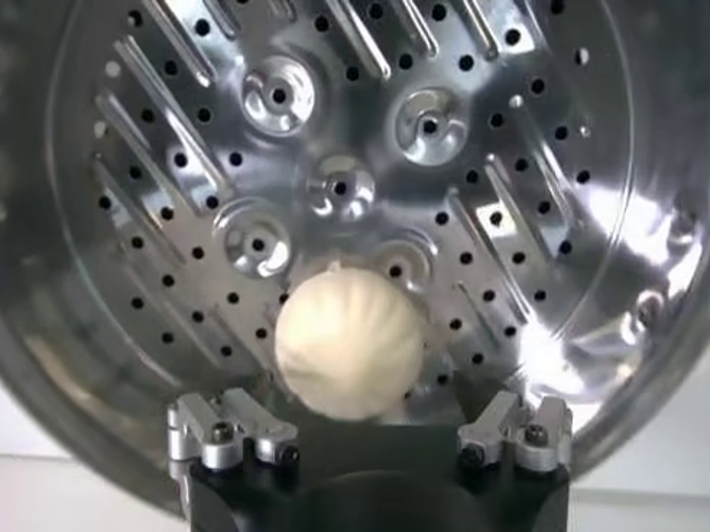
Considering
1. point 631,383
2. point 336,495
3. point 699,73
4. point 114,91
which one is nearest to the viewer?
point 336,495

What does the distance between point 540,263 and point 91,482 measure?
43.6 cm

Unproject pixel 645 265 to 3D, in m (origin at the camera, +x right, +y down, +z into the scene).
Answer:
(0.132, 0.000, 0.217)

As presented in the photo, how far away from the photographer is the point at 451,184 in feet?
0.783

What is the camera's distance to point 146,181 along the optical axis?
238mm

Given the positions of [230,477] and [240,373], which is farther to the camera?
[240,373]

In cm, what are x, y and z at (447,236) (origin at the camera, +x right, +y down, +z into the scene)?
(4.8, -1.5, 24.6)

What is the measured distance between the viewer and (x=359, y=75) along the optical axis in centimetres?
22.2

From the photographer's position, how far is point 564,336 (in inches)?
10.04

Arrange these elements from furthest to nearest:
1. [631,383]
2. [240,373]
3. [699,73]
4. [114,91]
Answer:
[240,373]
[114,91]
[631,383]
[699,73]

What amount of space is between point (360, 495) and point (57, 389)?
0.142 metres

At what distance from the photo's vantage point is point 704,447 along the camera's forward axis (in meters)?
0.481

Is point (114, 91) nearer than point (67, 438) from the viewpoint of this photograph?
No

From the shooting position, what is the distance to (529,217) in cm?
24.2

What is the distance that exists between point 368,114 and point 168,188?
107 millimetres

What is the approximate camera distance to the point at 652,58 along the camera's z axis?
196 millimetres

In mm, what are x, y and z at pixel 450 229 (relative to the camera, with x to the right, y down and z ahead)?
(49, -19, 245)

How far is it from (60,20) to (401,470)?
227mm

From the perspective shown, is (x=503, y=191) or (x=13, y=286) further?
(x=503, y=191)

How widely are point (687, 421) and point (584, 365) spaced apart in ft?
1.109

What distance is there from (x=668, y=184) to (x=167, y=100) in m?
0.230

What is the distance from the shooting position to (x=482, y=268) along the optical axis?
9.88 inches

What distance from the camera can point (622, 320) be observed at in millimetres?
222
